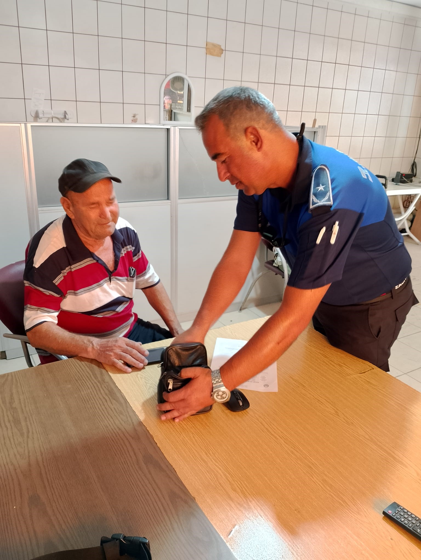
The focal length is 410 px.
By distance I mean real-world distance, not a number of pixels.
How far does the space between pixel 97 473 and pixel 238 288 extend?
767 millimetres

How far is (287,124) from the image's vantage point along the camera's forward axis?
11.2ft

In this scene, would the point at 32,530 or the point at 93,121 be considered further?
the point at 93,121

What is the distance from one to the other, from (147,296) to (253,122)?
1.02 m

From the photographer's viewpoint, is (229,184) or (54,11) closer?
(54,11)

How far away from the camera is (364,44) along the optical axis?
369 centimetres

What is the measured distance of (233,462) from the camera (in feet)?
3.04

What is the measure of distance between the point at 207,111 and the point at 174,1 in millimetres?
2068

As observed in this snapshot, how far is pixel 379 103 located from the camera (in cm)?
407

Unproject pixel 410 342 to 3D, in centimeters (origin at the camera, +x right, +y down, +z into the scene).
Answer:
(148, 46, 304)

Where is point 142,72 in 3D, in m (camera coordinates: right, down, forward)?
(-0.45, -1.35, 2.69)

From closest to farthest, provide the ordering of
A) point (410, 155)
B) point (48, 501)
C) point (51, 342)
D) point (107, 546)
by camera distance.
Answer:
point (107, 546) < point (48, 501) < point (51, 342) < point (410, 155)

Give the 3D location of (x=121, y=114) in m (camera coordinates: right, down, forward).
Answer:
(-0.58, -1.09, 2.71)

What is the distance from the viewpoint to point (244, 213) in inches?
57.1

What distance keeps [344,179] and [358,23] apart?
3.29 m

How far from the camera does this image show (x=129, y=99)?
271cm

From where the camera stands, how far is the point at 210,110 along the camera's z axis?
1.10 metres

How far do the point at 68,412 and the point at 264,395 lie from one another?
529 millimetres

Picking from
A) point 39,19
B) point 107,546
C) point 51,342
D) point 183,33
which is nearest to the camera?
point 107,546

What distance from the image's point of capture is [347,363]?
133 centimetres

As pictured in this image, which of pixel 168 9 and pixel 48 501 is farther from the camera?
pixel 168 9

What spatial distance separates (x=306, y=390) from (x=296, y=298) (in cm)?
30

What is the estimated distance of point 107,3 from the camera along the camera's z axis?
248 cm
